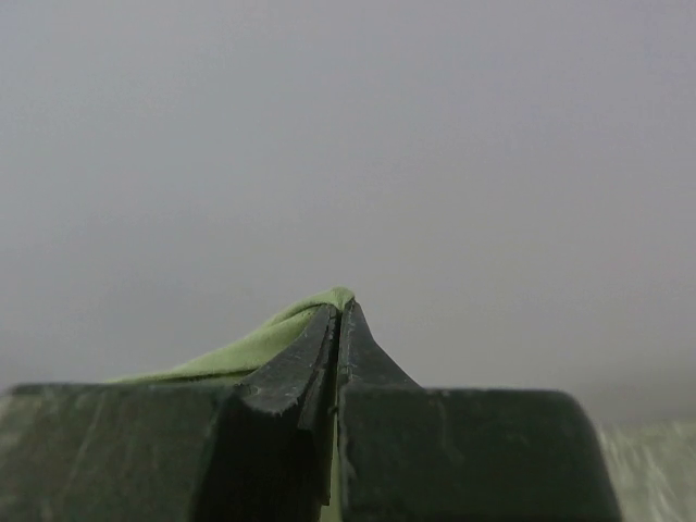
> So how far away from us is the spot at pixel (427, 462) in this picture? Answer in a sentence.
In camera coordinates, the spot at pixel (427, 462) has a depth of 3.0 cm.
> Is it the case that the spot at pixel (619, 440) lies farther from the camera than the spot at pixel (541, 69)? Write 1 for yes and 0 for no.
1
> What depth would a depth sensor at the camera report for the spot at pixel (287, 504)? Answer in a sentence.
Measured from the camera, the spot at pixel (287, 504) is 6.0 cm away.
> Along the camera's depth axis, how much farther is the spot at pixel (384, 365) than the spot at pixel (468, 475)? Answer in a sentence.
Compared with the spot at pixel (468, 475), the spot at pixel (384, 365) is farther from the lens by 6.0 cm.
